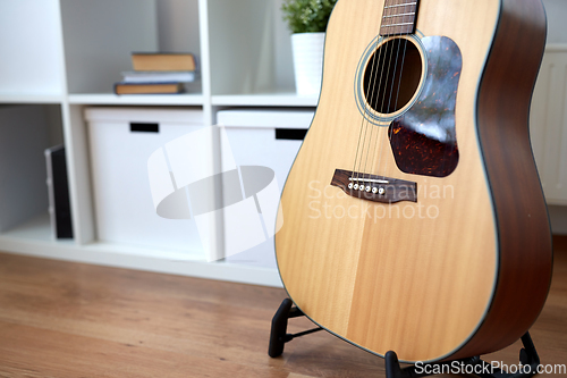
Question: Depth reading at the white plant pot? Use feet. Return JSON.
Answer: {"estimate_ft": 4.9}

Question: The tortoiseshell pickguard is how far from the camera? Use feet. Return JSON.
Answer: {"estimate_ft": 3.5}

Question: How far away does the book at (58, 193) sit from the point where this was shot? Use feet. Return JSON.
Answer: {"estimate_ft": 5.8}

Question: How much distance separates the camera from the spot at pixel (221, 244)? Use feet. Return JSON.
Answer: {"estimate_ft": 5.2}

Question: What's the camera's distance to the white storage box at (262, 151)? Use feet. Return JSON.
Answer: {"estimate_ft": 4.9}

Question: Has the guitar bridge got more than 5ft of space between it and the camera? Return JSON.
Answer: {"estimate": false}

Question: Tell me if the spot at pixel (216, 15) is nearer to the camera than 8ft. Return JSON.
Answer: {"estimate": true}

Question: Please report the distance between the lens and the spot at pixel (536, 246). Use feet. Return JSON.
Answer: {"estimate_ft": 3.4}

